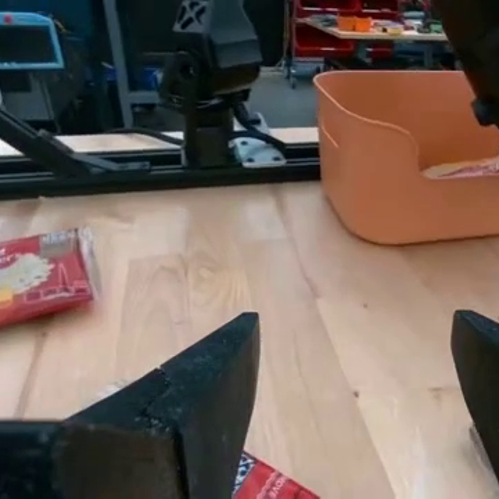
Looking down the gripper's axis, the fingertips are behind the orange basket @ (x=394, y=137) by 9.7 inches.
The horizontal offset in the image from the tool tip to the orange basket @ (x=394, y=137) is 2.0 inches to the right.
